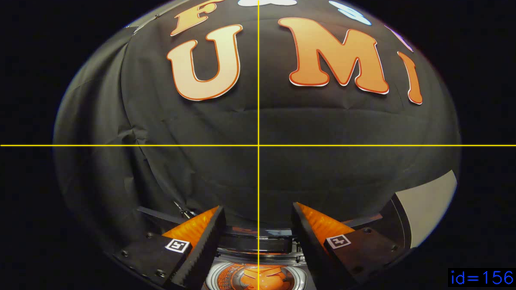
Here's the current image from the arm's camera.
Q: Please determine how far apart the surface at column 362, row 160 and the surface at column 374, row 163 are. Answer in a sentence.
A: A string stretched from the surface at column 362, row 160 to the surface at column 374, row 163 would measure 3.1 in.
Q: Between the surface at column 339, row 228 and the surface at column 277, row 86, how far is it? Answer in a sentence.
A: The distance of the surface at column 277, row 86 from the surface at column 339, row 228 is about 16.7 in.
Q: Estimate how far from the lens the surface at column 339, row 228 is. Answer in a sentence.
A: Relative to the camera, the surface at column 339, row 228 sits at a depth of 3.1 in.
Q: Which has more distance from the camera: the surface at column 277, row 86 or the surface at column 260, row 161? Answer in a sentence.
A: Between the surface at column 260, row 161 and the surface at column 277, row 86, the object deeper in the scene is the surface at column 260, row 161.
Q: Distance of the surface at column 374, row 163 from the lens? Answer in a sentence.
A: Relative to the camera, the surface at column 374, row 163 sits at a depth of 17.6 in.
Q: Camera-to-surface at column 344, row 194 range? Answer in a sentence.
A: The range from the camera to the surface at column 344, row 194 is 22.1 in.
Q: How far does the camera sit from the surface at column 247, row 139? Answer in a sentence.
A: Relative to the camera, the surface at column 247, row 139 sits at a depth of 20.4 in.
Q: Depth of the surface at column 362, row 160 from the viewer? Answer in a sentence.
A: The camera sees the surface at column 362, row 160 at a depth of 17.9 in.
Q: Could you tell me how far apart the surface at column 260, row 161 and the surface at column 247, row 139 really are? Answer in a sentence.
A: The surface at column 247, row 139 lies at a distance from the surface at column 260, row 161 of about 4.7 in.
